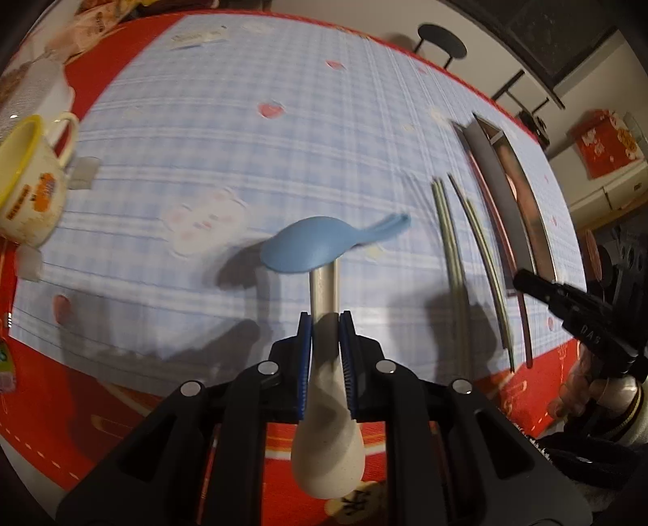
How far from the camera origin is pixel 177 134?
0.185 m

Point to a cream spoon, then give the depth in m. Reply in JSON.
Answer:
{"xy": [328, 453], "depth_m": 0.093}

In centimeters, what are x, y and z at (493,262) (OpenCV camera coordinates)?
(20.8, 0.4, 25.7)

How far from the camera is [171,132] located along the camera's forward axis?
0.183m

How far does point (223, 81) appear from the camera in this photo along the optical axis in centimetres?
21.9

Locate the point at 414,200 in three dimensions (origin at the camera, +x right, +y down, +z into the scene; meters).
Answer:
(0.093, -0.061, 0.241)

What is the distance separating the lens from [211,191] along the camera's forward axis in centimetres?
18.0

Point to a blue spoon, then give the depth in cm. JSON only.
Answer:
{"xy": [320, 247], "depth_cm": 12.8}

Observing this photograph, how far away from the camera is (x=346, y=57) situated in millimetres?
304

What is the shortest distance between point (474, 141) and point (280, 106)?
0.976 feet

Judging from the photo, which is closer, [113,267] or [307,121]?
[113,267]

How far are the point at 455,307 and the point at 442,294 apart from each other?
21 mm

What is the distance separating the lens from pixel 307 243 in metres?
0.128

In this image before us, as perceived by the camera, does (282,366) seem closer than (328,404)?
Yes

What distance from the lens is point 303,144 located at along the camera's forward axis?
22.0cm

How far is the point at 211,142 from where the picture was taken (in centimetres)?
19.2

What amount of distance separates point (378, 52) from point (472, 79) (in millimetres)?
1204

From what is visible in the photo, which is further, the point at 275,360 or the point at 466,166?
the point at 466,166

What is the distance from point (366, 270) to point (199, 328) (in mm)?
135
